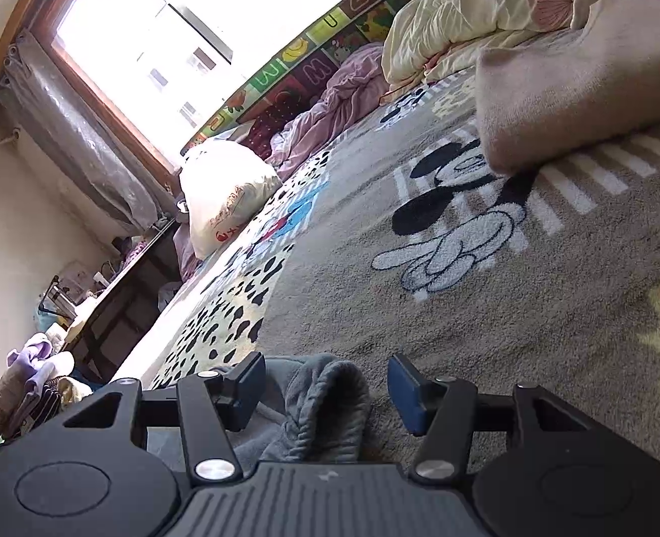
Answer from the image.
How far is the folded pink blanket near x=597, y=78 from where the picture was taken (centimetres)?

18.4

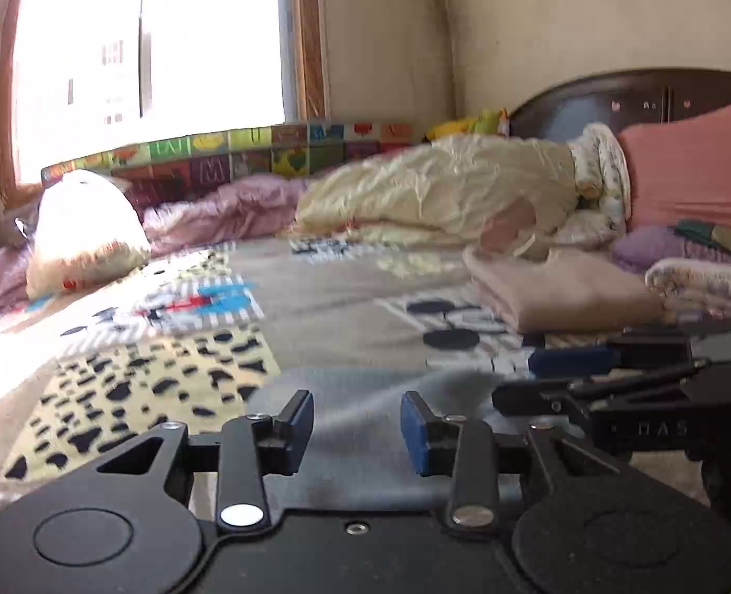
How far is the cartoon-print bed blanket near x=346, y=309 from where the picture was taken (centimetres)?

55.7

